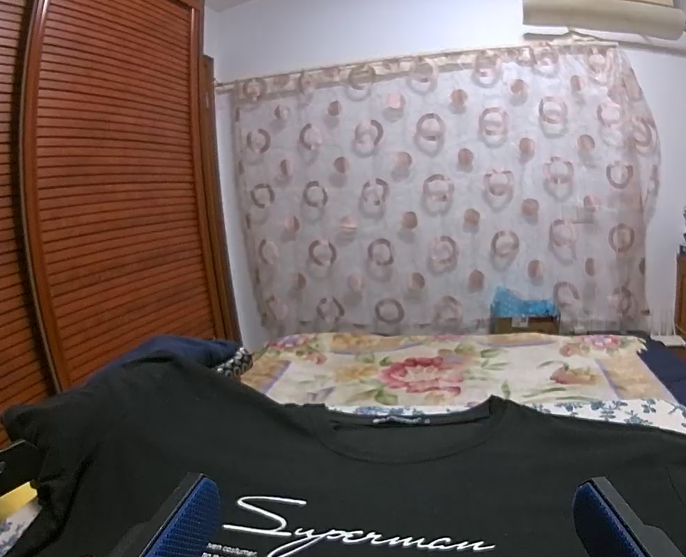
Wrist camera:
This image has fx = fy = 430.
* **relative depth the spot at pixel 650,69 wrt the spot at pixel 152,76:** 1.6 ft
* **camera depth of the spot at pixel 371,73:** 6.9 ft
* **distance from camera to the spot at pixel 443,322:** 7.2 ft
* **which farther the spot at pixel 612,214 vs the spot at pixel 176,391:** The spot at pixel 612,214
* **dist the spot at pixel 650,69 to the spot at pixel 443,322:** 6.0 ft
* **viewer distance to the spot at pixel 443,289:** 7.1 ft
